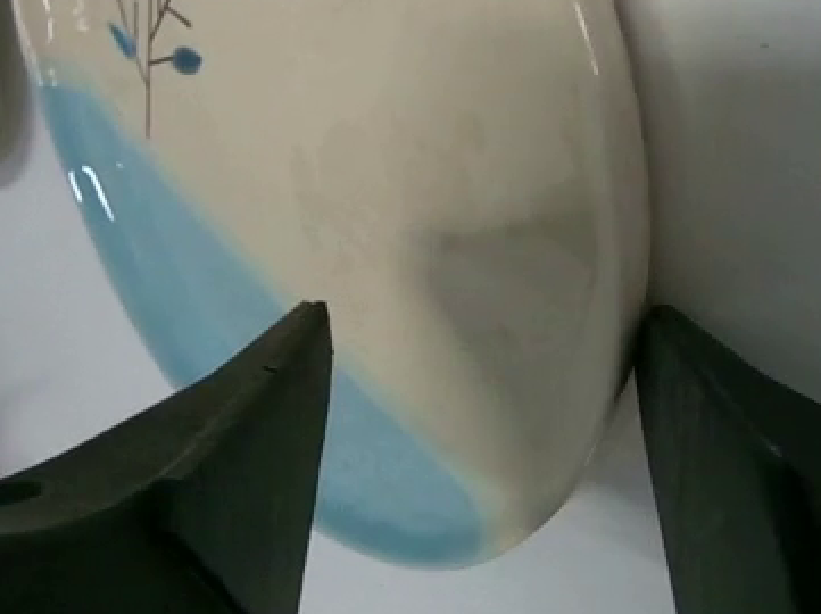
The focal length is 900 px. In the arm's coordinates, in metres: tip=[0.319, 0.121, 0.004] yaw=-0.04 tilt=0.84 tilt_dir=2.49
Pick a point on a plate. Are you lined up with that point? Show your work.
Plate: pixel (321, 35)
Spot straight below the gripper: (520, 305)
Gap right in the picture ≈ -0.051 m
Gap up in the picture ≈ 0.039 m
Picture right, in the arm's axes = (cos(yaw), sin(yaw)) = (cos(-0.04), sin(-0.04)) = (0.999, -0.040)
Picture up, in the arm's axes = (-sin(yaw), cos(yaw)) = (0.040, 0.999)
Move = gap right × picture right + gap up × picture up = -0.051 × (0.999, -0.040) + 0.039 × (0.040, 0.999) = (-0.049, 0.041) m
Goal = tip + move = (0.319, 0.121) + (-0.049, 0.041) = (0.270, 0.162) m
Length of the move = √((-0.049)² + 0.041²) = 0.064 m
Lined up (within 0.02 m)? 0.064 ≥ 0.02, so no
